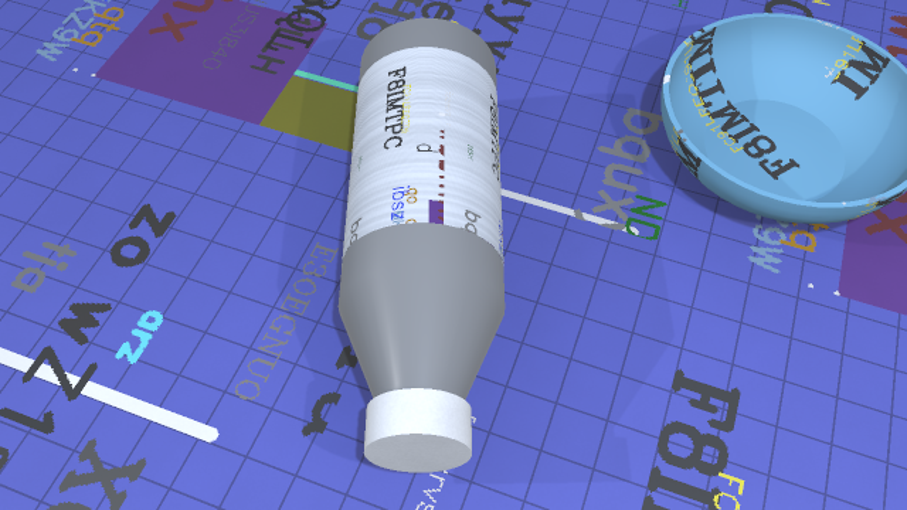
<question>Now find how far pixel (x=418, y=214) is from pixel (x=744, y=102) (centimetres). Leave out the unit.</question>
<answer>17</answer>
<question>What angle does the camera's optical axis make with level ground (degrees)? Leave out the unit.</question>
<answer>56</answer>
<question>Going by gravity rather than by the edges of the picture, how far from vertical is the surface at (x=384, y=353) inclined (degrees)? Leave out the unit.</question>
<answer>48</answer>
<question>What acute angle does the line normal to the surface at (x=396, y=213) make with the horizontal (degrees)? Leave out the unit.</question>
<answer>73</answer>
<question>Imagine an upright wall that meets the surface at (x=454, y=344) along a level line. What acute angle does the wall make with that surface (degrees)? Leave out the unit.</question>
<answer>49</answer>
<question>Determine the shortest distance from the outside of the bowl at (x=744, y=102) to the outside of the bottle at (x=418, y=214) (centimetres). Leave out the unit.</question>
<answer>6</answer>
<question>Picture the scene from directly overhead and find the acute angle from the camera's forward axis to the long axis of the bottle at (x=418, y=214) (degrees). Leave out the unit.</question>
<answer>0</answer>
